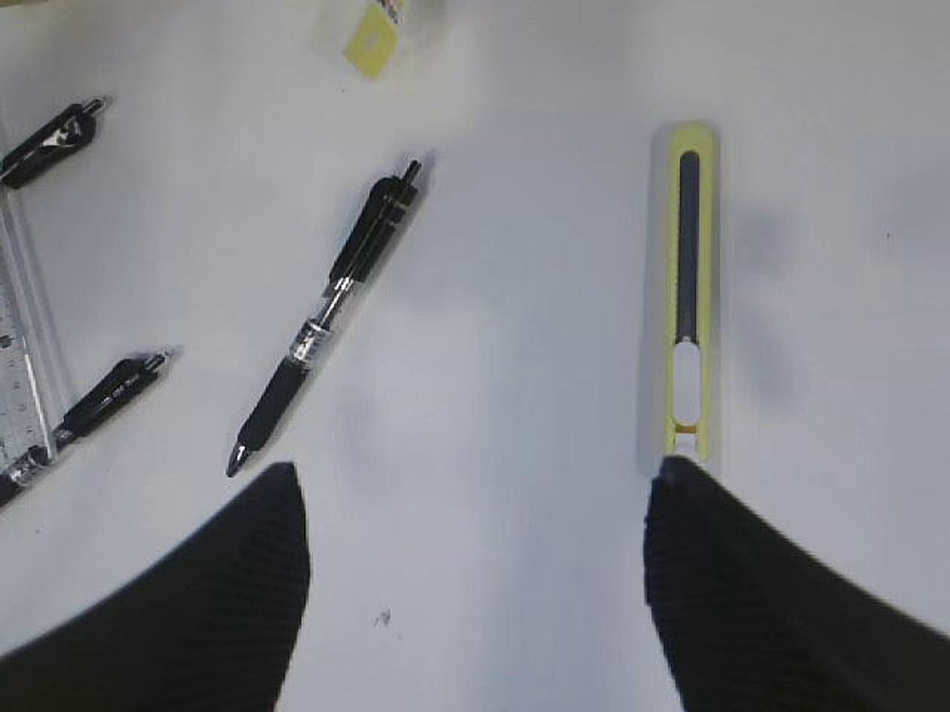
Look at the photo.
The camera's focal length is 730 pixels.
- forward gap from the gripper tips along the tool axis to the yellow knife @ column 685, row 297: 129 mm
- sideways alignment to the yellow knife @ column 685, row 297: Right by 76 mm
